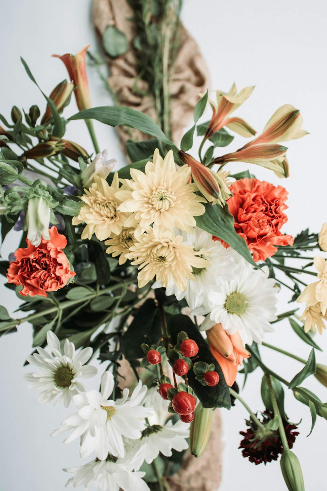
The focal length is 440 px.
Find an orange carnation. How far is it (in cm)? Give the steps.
Location: (259, 215)
Edge pixels: (249, 179), (269, 257)
Size in pixels = sqrt((269 - 249)**2 + (257 - 179)**2) = 81 px
Actual size ~ 6.2 cm
Depth = focal length * actual size / size in pixels = 440 * 6.2 / 81 = 33.7 cm
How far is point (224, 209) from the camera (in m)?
0.34
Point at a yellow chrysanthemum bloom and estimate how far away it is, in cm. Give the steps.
Location: (162, 197)
Edge pixels: (123, 182), (204, 210)
Size in pixels = sqrt((204 - 123)**2 + (210 - 182)**2) = 86 px
Actual size ~ 6.5 cm
Depth = focal length * actual size / size in pixels = 440 * 6.5 / 86 = 33.3 cm
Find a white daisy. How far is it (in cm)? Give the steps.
Location: (106, 420)
Edge pixels: (63, 442), (146, 390)
Size in pixels = sqrt((146 - 63)**2 + (442 - 390)**2) = 98 px
Actual size ~ 7.8 cm
Depth = focal length * actual size / size in pixels = 440 * 7.8 / 98 = 35.0 cm
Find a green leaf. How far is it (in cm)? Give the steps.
Location: (123, 119)
Edge pixels: (74, 114), (173, 144)
Size in pixels = sqrt((173 - 74)**2 + (144 - 114)**2) = 103 px
Actual size ~ 8.5 cm
Depth = focal length * actual size / size in pixels = 440 * 8.5 / 103 = 36.3 cm
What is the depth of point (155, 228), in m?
0.34
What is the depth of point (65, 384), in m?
0.38
